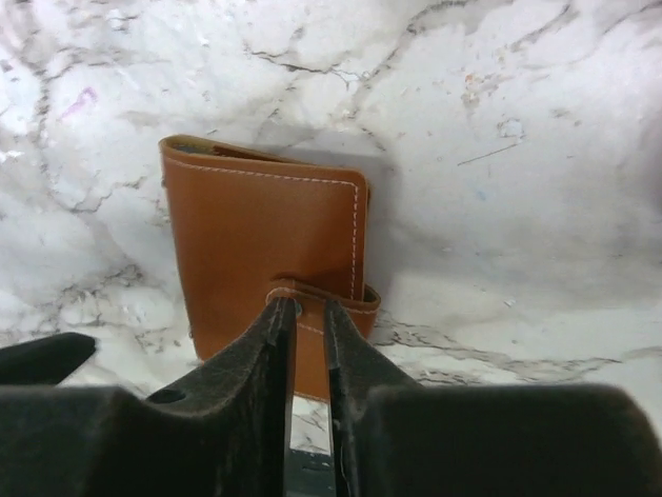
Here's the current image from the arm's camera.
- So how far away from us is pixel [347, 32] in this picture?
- Approximately 5.0 inches.
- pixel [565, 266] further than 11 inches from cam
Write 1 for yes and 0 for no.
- 0
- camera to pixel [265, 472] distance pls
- 3.3 inches, roughly.
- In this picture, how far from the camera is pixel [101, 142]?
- Estimated at 7.0 inches.
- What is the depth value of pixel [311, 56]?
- I'd say 5.3 inches.
